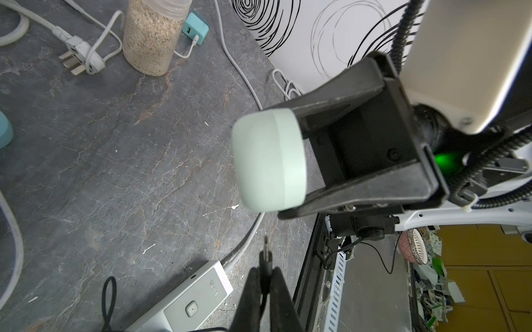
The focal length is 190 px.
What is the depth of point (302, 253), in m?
0.39
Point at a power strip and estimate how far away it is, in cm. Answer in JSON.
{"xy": [181, 311], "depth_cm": 20.4}
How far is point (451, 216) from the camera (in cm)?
30.6
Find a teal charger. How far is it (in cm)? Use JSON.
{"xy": [194, 26], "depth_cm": 36.6}
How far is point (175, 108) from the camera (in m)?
0.31
